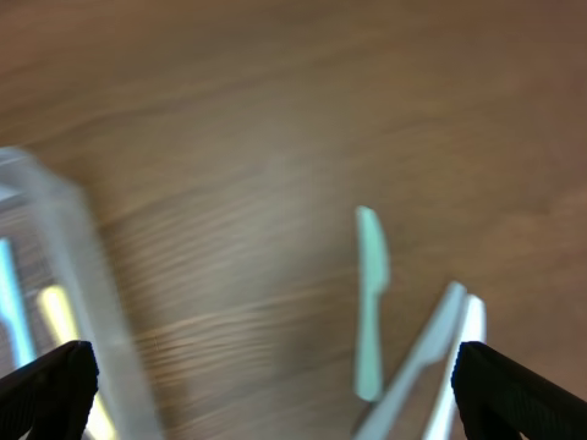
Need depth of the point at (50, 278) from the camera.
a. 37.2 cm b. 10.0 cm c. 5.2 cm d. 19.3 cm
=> a. 37.2 cm
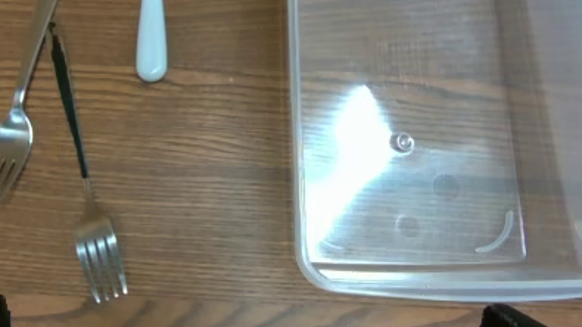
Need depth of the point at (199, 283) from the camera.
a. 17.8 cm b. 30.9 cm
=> b. 30.9 cm
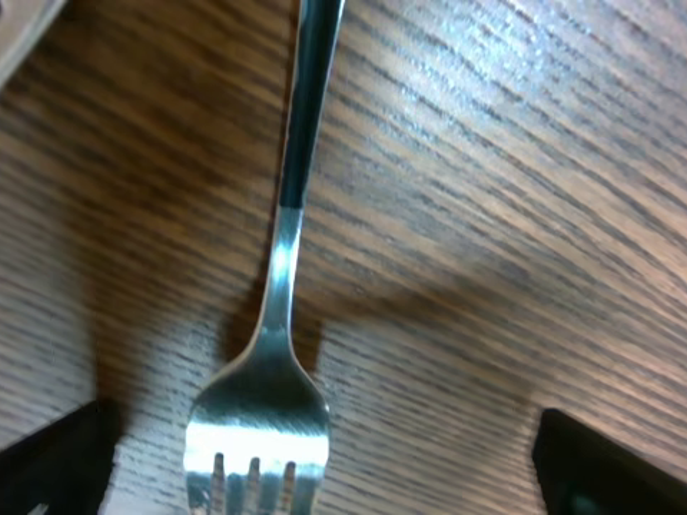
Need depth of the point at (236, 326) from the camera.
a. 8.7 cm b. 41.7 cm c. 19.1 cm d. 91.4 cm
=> a. 8.7 cm
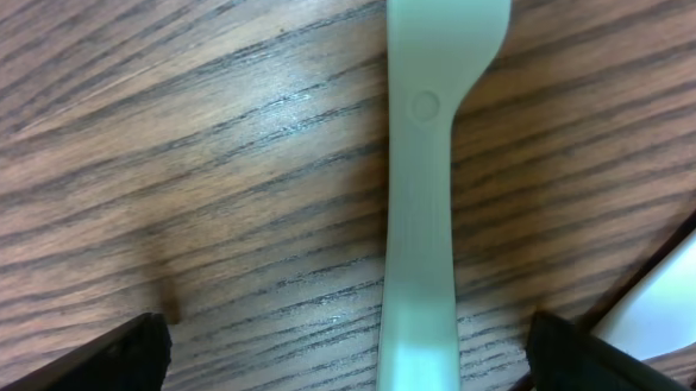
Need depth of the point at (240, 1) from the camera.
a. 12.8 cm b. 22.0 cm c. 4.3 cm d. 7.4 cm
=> d. 7.4 cm
